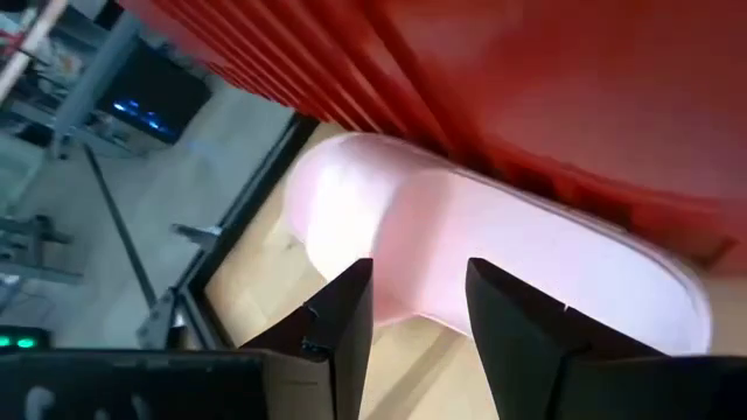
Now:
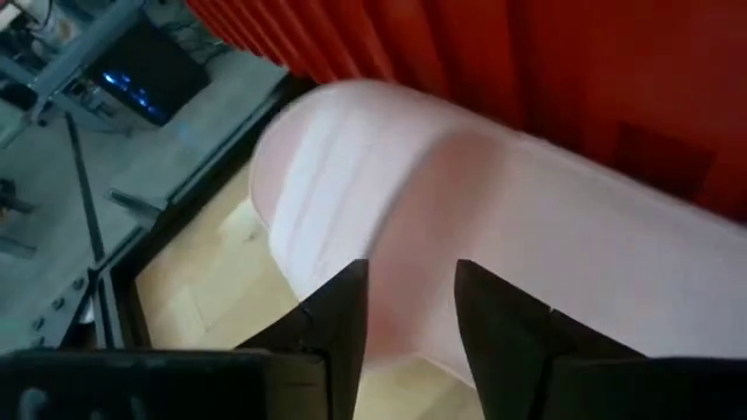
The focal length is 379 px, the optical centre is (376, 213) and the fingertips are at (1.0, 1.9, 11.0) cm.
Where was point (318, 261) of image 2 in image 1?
[342, 259]
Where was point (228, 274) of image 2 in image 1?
[276, 277]
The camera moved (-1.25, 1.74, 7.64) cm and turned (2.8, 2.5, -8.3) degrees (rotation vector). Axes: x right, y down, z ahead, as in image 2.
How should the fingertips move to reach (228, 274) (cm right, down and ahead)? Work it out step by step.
In image 1: (276, 277)
Lens distortion: small, but the point shifts too little to triangulate reliably
Depth ≈ 24.7 cm
Right of the camera ≈ -9.8 cm
Down from the camera ≈ 4.0 cm
Offset = (right, down, depth) - fingertips = (-9.8, 4.0, 24.7) - (1.0, 1.9, 11.0) = (-10.8, 2.1, 13.7) cm
Is that point where the fingertips would close? no
